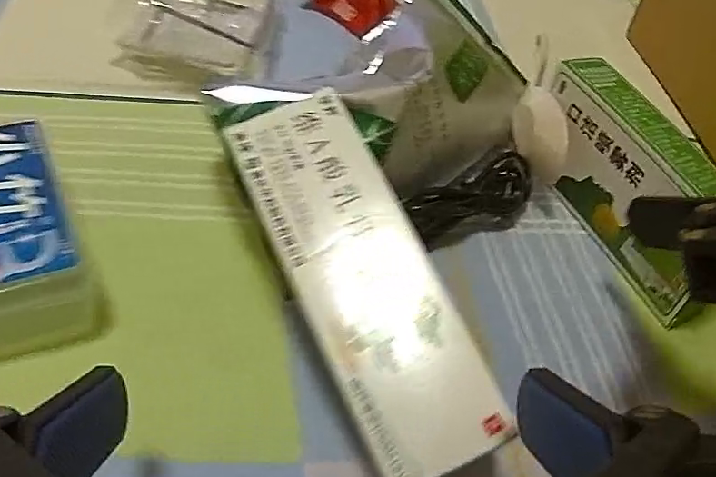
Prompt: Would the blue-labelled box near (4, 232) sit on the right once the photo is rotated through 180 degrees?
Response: yes

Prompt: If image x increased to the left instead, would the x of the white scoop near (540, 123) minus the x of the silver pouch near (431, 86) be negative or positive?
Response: negative

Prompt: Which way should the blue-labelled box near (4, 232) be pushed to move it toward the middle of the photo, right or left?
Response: right

